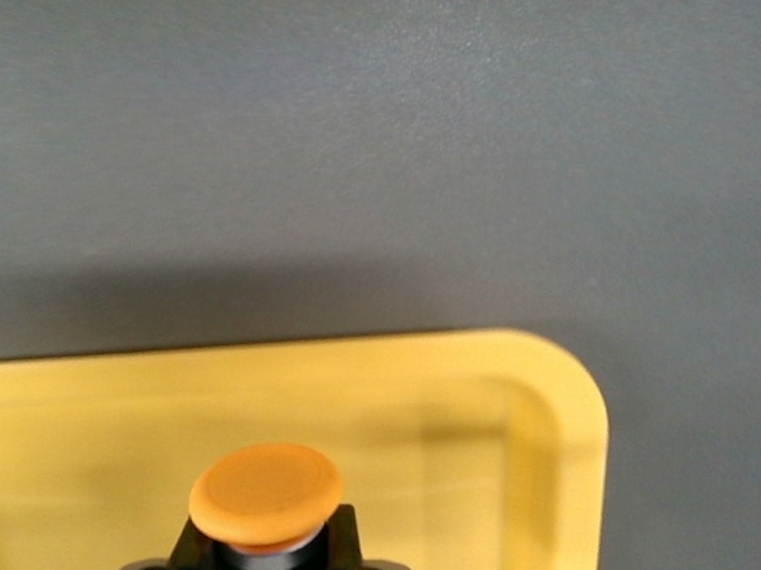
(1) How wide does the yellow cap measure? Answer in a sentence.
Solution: The span of the yellow cap from edge to edge is 3.7 cm.
